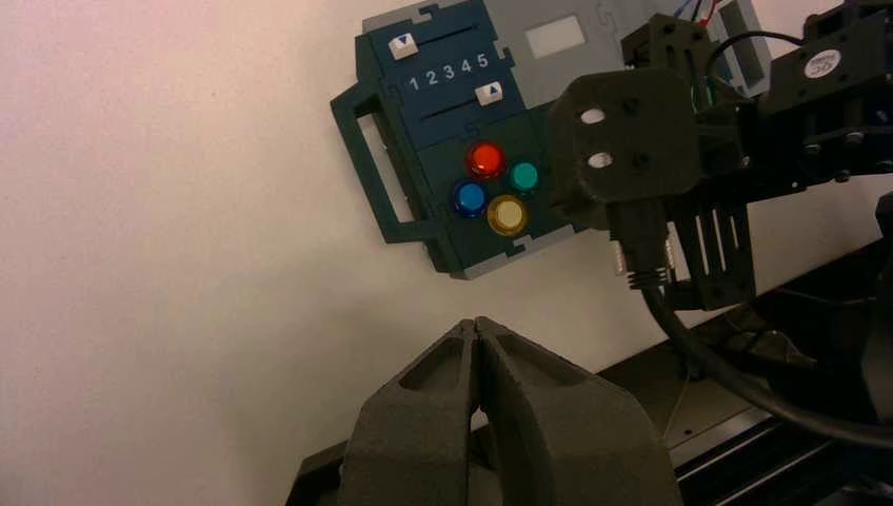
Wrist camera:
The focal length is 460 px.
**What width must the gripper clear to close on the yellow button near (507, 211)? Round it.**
3cm.

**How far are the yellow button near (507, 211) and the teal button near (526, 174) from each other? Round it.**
3cm.

